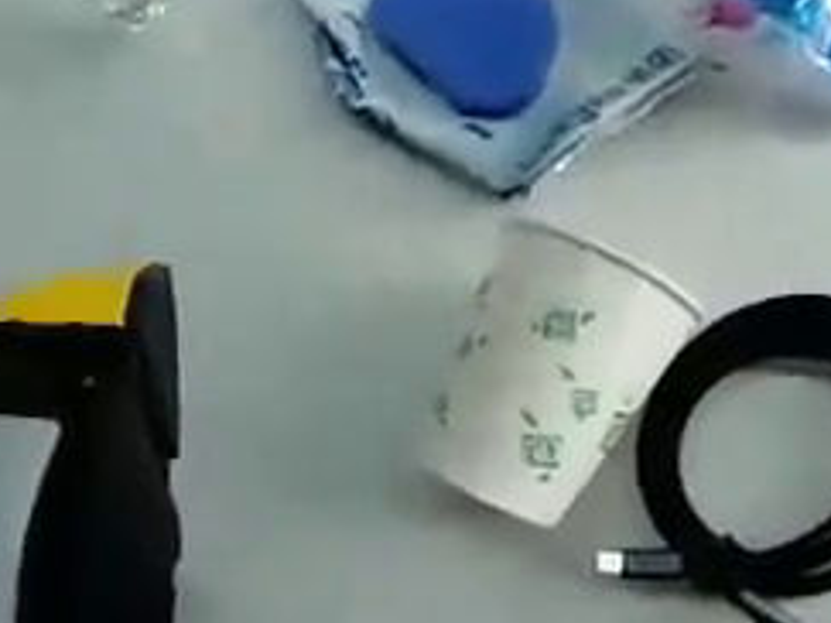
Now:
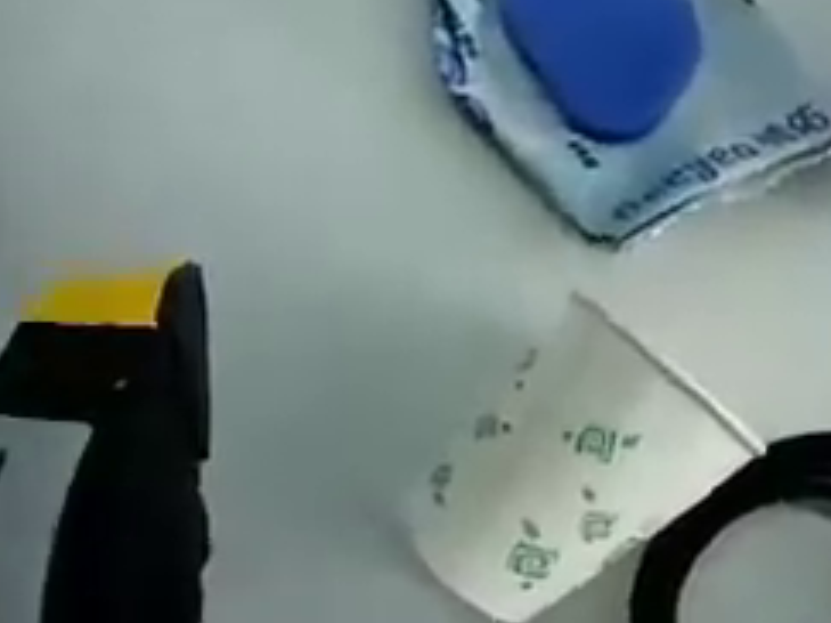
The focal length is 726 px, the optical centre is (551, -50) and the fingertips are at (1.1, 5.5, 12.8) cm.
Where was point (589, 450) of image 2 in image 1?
[557, 335]
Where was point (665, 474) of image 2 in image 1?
[628, 347]
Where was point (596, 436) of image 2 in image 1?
[559, 320]
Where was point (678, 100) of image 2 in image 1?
[550, 68]
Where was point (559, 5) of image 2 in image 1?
[429, 15]
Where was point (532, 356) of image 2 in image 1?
[485, 282]
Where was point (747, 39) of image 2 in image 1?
[596, 5]
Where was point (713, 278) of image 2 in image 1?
[617, 202]
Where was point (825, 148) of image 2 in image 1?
[684, 75]
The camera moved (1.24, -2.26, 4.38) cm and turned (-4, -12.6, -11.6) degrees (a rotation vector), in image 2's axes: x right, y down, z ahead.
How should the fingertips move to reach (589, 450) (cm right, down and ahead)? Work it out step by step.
Same point in image 1: (557, 335)
Lens distortion: too large to triangulate
Depth by eye ≈ 14.1 cm
Right of the camera ≈ 0.9 cm
Down from the camera ≈ 11.7 cm
Offset = (right, down, depth) - fingertips = (0.9, 11.7, 14.1) - (1.1, 5.5, 12.8) = (-0.2, 6.2, 1.3) cm
If I closed now, would that point be between the fingertips? no
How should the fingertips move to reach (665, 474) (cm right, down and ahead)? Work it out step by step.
Same point in image 1: (628, 347)
Lens distortion: too large to triangulate
Depth by eye ≈ 13.9 cm
Right of the camera ≈ 2.7 cm
Down from the camera ≈ 12.5 cm
Offset = (right, down, depth) - fingertips = (2.7, 12.5, 13.9) - (1.1, 5.5, 12.8) = (1.6, 7.0, 1.1) cm
If I closed now, would that point be between the fingertips? no
